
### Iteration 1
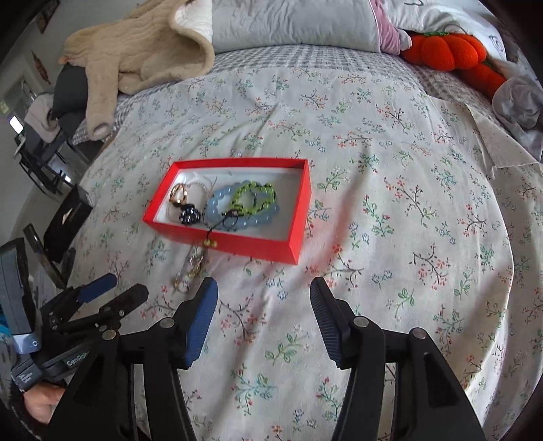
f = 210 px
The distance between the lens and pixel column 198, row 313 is 9 centimeters.

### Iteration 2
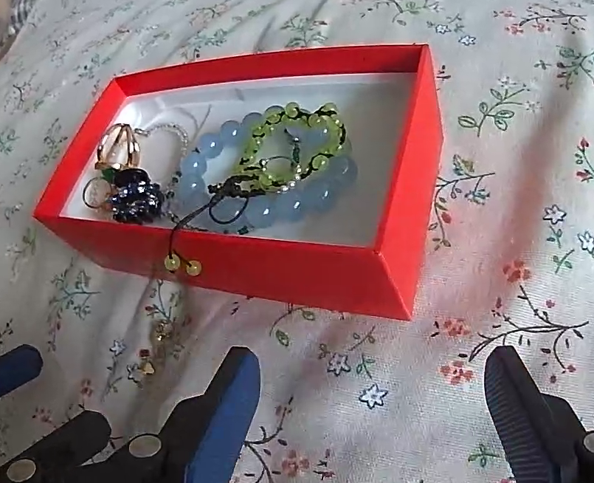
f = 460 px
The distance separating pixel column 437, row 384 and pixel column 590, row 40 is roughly 22 centimeters.
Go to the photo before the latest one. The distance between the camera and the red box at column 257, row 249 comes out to 20 centimeters.
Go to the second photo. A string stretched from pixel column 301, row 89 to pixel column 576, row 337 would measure 15 centimeters.
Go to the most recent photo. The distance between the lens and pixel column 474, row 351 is 15 centimeters.
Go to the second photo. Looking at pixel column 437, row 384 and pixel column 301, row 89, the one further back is pixel column 301, row 89.
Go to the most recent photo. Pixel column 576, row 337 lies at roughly 14 centimeters from the camera.
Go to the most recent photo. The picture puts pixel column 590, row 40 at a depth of 21 centimeters.
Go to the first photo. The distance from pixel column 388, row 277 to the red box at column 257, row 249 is 14 centimeters.
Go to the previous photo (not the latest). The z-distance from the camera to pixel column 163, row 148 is 37 centimeters.
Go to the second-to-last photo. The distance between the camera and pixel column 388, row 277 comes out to 18 centimeters.
